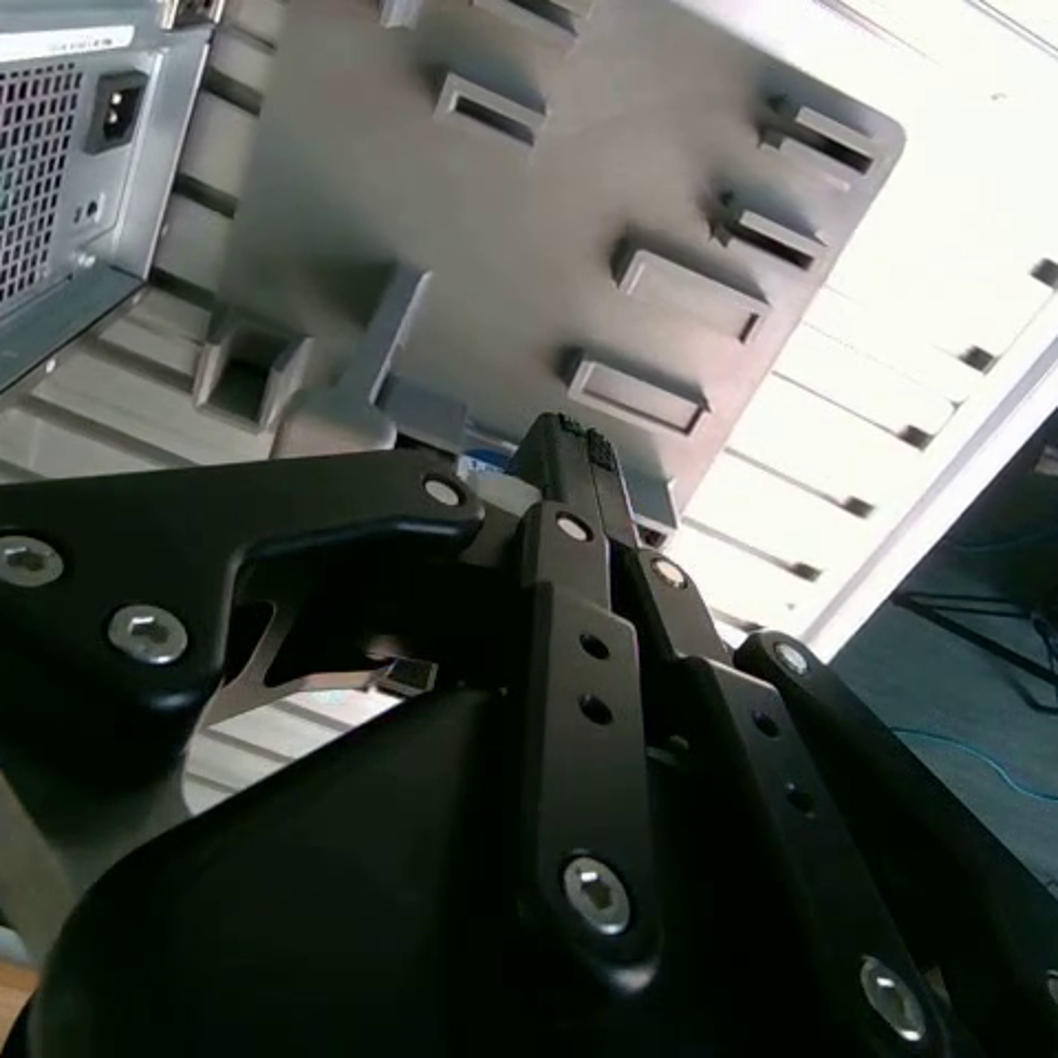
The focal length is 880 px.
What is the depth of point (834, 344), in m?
0.35
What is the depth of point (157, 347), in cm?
36.6
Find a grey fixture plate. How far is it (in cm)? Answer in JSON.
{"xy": [675, 131], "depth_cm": 30.8}
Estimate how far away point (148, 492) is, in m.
0.09
